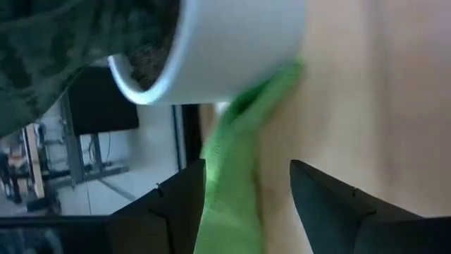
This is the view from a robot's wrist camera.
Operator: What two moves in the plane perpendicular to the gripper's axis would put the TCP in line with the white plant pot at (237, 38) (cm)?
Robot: 0.6 cm to the left / 5.8 cm up
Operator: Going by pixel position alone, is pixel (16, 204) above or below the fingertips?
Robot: Below
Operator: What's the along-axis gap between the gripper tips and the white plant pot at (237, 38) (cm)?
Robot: 1.0 cm
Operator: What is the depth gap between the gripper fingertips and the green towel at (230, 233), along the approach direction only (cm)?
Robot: 2.5 cm
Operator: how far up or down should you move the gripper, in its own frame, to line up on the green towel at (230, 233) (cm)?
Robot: 6.4 cm down
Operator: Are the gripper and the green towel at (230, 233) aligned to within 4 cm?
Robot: No
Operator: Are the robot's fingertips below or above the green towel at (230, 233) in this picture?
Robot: Above
